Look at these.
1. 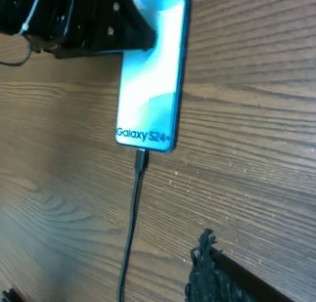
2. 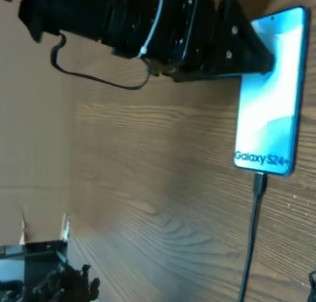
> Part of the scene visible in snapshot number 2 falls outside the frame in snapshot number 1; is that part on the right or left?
left
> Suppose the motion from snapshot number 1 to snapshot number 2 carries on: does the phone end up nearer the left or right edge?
right
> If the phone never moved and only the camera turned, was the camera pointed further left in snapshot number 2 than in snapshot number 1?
yes
